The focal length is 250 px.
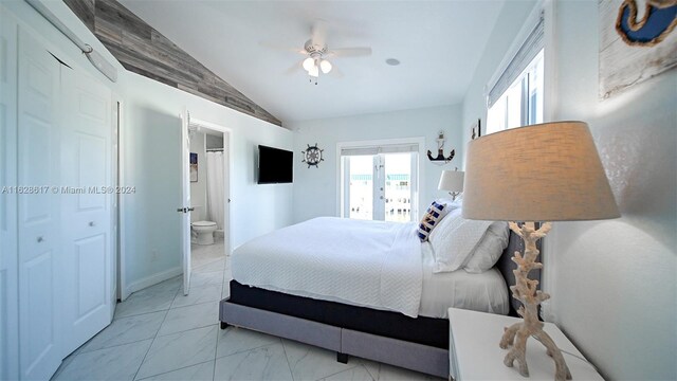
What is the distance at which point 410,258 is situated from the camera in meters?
1.64

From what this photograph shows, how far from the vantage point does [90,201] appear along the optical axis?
6.02 ft

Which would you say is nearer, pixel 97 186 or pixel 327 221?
pixel 97 186

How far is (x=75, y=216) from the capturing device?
1.71 metres

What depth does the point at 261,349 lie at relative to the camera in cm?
176

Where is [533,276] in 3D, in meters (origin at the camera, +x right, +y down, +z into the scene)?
(0.94, 0.41, 1.19)

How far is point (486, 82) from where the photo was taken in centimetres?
253

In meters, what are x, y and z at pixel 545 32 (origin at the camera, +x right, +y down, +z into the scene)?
(0.97, -0.74, 1.16)

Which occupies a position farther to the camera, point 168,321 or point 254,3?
point 254,3

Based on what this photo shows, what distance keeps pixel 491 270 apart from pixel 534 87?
47.5 inches

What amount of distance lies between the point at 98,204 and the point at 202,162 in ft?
11.7

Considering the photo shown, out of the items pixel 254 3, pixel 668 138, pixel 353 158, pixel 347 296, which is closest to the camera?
pixel 668 138

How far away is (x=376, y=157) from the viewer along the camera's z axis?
4867mm

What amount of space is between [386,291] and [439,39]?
264 cm

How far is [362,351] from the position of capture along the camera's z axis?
5.10 ft

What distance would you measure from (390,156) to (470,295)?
3657mm

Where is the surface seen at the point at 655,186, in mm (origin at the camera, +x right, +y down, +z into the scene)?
(789, -9, 615)

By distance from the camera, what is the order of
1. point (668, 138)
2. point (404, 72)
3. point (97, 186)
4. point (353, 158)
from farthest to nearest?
point (353, 158) > point (404, 72) > point (97, 186) > point (668, 138)

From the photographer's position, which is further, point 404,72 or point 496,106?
point 404,72

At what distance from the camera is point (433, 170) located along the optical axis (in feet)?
14.3

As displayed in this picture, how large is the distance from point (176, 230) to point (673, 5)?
392cm

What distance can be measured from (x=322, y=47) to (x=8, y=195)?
2551 millimetres

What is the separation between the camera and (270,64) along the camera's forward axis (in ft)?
11.4
